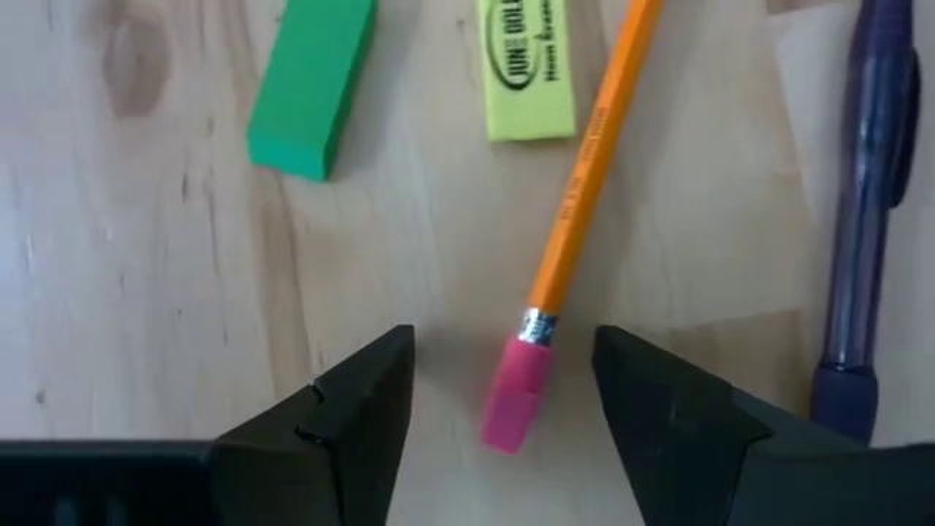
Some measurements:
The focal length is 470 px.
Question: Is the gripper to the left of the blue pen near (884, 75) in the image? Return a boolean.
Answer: true

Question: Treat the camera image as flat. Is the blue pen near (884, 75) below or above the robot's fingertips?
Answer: above

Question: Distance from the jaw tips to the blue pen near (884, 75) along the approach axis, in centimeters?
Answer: 1.8

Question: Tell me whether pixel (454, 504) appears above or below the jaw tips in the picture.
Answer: below

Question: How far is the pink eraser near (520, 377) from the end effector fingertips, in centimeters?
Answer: 0.8

